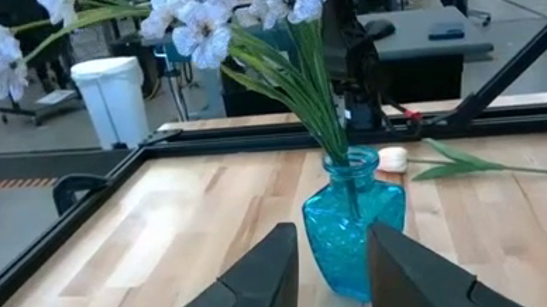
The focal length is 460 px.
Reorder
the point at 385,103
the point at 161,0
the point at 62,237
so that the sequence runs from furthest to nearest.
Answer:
the point at 385,103 > the point at 62,237 > the point at 161,0

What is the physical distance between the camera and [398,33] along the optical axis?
43.47 inches

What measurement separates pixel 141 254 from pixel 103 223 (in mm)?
108

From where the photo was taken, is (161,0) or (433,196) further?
(433,196)

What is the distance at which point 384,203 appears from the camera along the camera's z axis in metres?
0.36

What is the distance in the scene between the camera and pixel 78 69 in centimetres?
311.5

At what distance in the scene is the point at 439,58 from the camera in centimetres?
96.3

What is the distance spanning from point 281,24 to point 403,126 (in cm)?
43.6

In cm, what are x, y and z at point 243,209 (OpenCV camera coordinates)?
(-3.7, 7.0, 57.4)

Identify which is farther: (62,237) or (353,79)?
(353,79)

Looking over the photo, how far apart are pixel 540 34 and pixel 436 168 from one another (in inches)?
9.13

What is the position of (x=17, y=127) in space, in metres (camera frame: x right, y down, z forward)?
(-2.253, -0.228, 4.098)

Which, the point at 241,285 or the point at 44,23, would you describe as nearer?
the point at 241,285

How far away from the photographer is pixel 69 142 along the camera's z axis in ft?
11.55

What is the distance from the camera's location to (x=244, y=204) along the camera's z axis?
0.58m

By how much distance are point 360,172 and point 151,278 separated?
0.25 metres

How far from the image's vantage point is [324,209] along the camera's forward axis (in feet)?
1.21

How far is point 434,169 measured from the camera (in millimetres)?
576

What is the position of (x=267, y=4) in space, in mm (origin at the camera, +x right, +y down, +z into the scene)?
(-4, -89, 276)

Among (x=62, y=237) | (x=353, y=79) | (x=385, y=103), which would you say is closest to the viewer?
(x=62, y=237)

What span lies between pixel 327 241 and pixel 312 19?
181mm

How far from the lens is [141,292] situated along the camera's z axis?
1.481ft

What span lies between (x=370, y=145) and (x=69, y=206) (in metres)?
0.45
